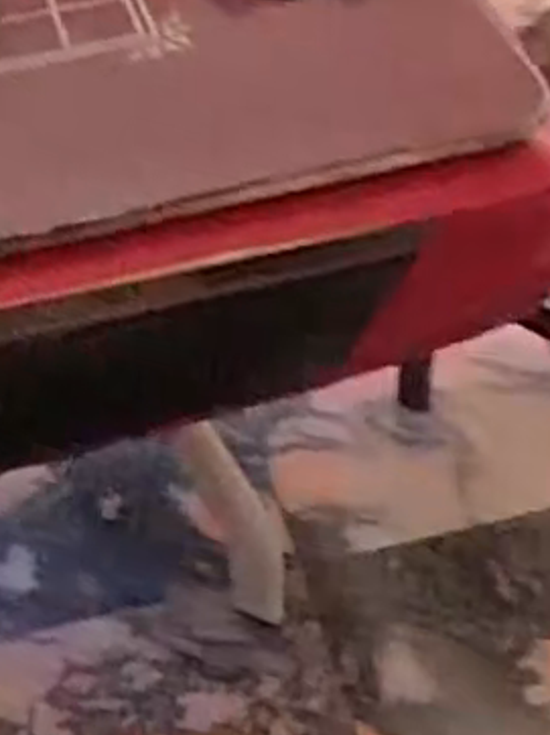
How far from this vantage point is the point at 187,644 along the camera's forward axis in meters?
1.466

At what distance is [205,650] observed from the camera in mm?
1460

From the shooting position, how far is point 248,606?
4.917 ft

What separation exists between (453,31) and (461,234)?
216 millimetres

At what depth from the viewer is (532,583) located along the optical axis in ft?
5.027

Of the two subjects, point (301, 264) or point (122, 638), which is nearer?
point (301, 264)

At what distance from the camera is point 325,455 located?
1.651m

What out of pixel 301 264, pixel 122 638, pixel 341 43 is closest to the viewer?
pixel 301 264

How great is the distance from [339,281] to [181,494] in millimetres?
791

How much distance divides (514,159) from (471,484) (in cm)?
84.8

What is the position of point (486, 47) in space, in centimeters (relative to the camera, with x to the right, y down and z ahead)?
(15.9, -24.2, 97.5)

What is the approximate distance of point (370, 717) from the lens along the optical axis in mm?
1408

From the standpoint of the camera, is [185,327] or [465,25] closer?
[185,327]

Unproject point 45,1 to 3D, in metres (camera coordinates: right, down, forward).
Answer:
(-0.165, -0.264, 0.904)

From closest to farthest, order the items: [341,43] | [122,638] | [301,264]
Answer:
[301,264]
[341,43]
[122,638]

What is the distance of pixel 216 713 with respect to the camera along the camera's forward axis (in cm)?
141.6

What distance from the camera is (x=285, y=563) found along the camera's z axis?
5.028 feet

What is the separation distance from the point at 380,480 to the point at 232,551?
8.31 inches

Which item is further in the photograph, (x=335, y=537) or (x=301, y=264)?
(x=335, y=537)

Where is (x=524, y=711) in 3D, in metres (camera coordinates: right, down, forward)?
(0.269, 0.372, 1.423)

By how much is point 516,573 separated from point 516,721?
189 mm

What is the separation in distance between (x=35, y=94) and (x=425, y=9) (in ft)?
0.976

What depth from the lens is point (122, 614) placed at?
150.2cm
